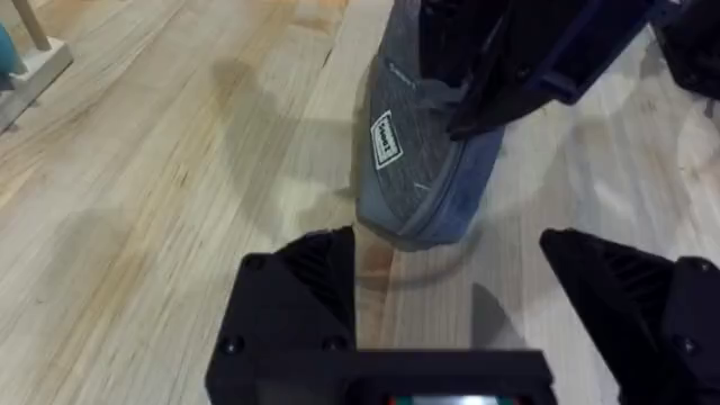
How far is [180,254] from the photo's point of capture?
24.0 cm

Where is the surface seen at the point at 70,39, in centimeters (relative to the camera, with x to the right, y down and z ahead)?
(-22.1, -12.8, 31.5)

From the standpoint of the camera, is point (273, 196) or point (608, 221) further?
point (608, 221)

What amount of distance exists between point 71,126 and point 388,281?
0.766 ft

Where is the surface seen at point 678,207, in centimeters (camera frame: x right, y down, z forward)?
(27.8, 0.1, 35.3)

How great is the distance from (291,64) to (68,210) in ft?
0.66

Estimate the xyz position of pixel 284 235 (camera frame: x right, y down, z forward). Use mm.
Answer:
(-46, 18, 261)

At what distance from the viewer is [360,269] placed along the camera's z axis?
0.848 ft

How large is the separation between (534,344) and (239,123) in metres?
0.25

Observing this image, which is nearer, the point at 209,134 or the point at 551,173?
the point at 209,134

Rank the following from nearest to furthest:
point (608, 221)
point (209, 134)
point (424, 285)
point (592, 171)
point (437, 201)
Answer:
point (437, 201) < point (424, 285) < point (209, 134) < point (608, 221) < point (592, 171)

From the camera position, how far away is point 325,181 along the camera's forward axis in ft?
0.95

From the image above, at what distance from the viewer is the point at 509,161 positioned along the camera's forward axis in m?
0.34

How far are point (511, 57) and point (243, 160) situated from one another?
190mm

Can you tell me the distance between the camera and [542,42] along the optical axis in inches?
5.76

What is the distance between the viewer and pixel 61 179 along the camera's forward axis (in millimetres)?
250

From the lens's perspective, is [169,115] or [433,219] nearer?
[433,219]

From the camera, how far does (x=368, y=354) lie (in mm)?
74

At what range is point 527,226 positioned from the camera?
1.005 feet

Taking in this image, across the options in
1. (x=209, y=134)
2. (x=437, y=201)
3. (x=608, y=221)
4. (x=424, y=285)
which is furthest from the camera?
(x=608, y=221)

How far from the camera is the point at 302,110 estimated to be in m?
0.32

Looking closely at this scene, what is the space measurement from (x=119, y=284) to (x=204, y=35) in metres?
0.23

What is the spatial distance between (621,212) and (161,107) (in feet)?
1.21
